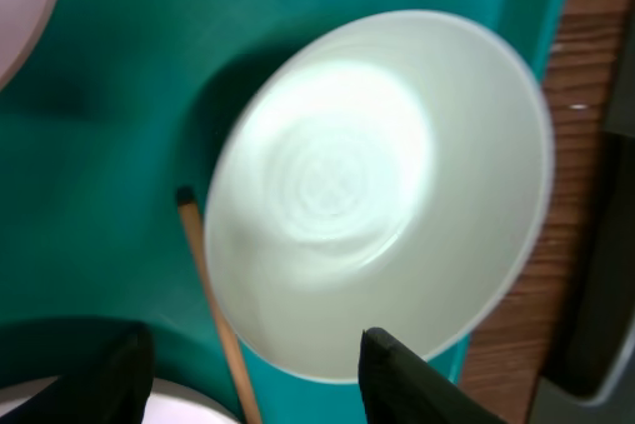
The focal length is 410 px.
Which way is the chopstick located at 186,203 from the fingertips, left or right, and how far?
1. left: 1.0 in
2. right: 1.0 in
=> 1
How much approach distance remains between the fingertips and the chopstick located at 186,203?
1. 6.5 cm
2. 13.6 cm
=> 1
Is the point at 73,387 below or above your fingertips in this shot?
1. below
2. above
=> 1
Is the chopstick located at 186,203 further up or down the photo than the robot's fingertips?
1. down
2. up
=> 2
